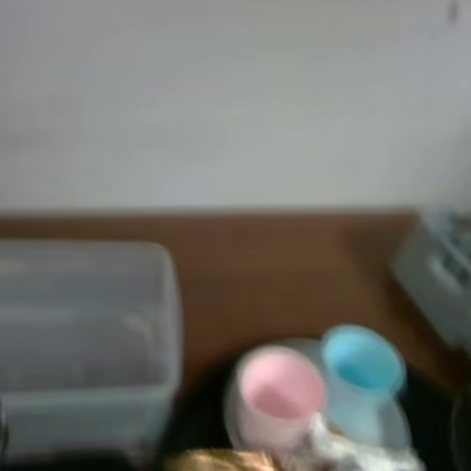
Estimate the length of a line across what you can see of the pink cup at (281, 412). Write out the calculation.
True span: about 9.1 cm
Edge pixels: (281, 347), (281, 450)
Span in pixels = 450 - 347 = 103 px
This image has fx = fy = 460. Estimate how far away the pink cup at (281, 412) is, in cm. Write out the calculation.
Depth = focal length * true span / span in pixels = 460 * 9.1 / 103 = 40.6 cm
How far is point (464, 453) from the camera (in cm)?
9.0
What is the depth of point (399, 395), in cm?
52.6
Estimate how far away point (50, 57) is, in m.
0.565
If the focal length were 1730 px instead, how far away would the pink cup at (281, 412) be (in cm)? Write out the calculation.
Depth = focal length * true span / span in pixels = 1730 * 9.1 / 103 = 152.8 cm
